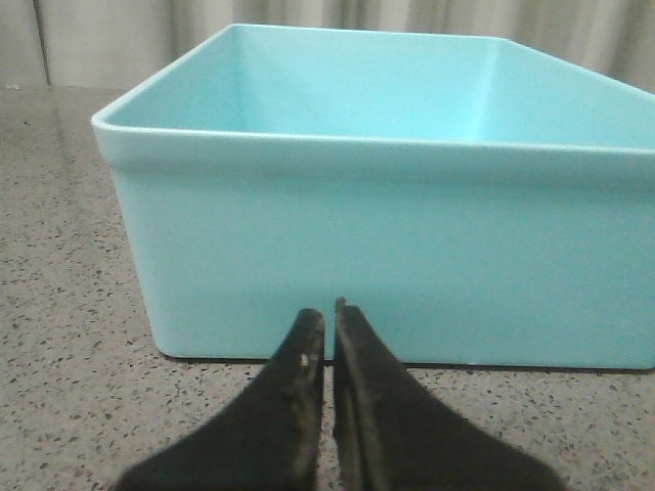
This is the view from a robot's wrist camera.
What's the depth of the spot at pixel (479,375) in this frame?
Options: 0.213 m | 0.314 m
0.213 m
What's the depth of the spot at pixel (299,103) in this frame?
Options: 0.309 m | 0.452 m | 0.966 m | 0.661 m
0.452 m
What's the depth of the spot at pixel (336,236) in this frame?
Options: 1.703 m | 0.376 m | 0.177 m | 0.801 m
0.177 m
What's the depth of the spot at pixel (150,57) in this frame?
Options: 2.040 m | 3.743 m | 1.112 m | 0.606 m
0.606 m
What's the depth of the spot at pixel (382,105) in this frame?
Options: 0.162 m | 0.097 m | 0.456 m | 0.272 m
0.456 m
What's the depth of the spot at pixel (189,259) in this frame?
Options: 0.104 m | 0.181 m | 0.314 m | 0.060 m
0.181 m
